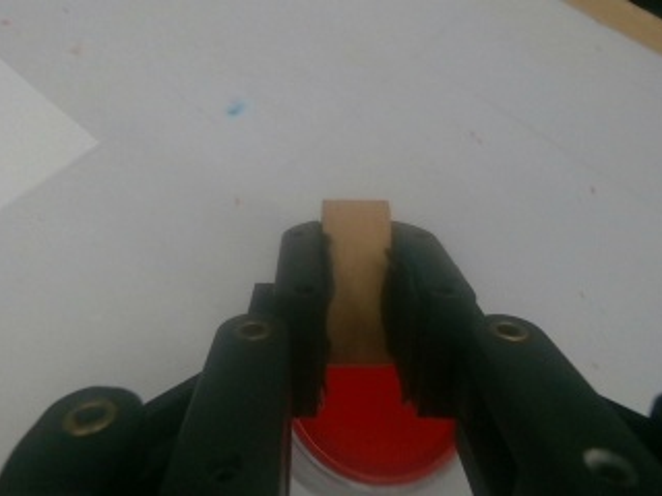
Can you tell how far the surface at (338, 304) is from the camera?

About 10.0 centimeters.

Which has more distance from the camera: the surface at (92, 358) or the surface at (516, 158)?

The surface at (516, 158).

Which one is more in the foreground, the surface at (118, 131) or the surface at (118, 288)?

The surface at (118, 288).

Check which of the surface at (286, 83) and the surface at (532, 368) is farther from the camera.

The surface at (286, 83).

